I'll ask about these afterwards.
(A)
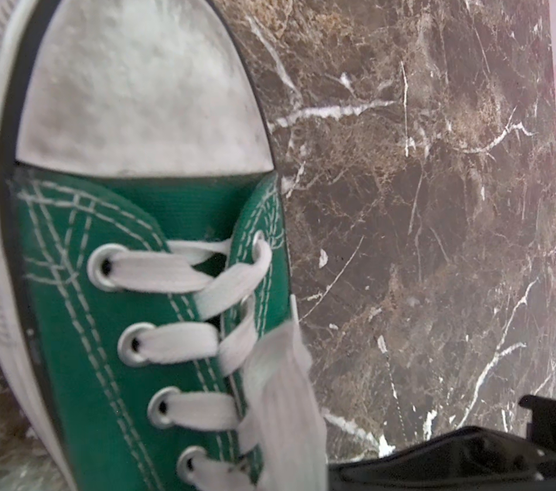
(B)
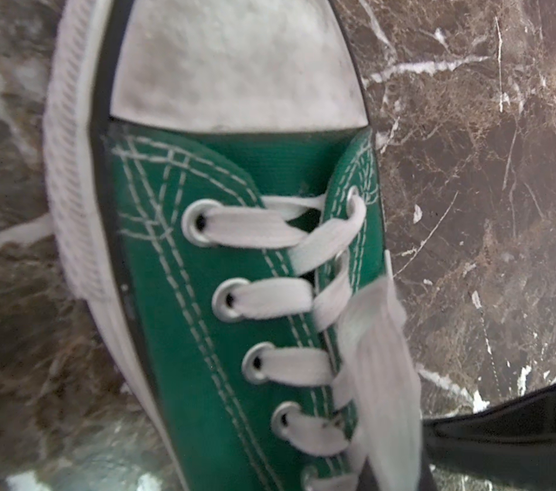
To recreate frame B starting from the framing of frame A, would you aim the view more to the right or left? left
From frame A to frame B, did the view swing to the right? no
